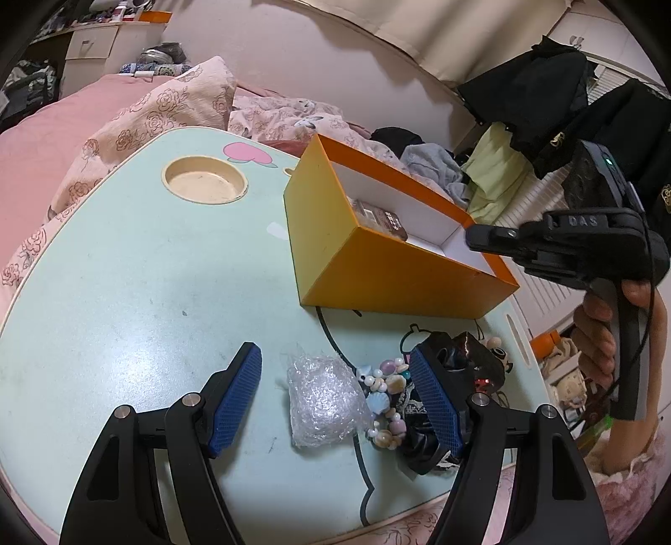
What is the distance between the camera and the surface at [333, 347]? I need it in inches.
6.1 inches
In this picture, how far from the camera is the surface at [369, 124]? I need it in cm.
122.3 centimeters
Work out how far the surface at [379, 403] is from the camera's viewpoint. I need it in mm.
129 millimeters
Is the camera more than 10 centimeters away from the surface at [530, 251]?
yes
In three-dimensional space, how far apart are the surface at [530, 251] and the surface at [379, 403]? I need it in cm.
16.8 centimeters
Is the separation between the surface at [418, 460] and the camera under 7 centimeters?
no
